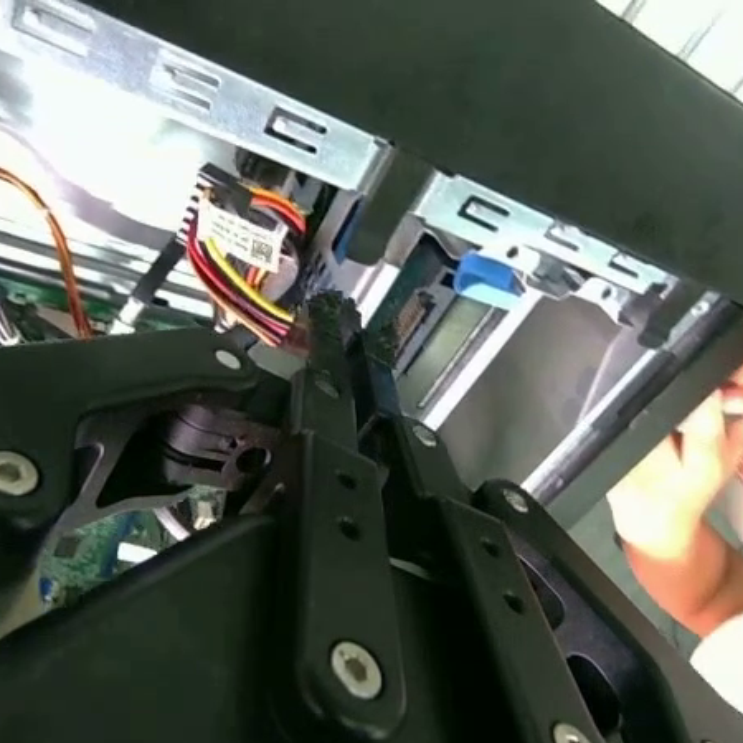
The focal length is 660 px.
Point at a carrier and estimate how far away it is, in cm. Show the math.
Location: (487, 271)
Endpoints: (458, 269), (520, 294)
Size in the image = sqrt((520 - 458)^2 + (294 - 269)^2) = 67 px
Physical size: about 1.8 cm
Depth = focal length * physical size / size in the image = 660 * 1.8 / 67 = 17.7 cm
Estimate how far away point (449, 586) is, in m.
0.089
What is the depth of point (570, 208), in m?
0.140
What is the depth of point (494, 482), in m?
0.120
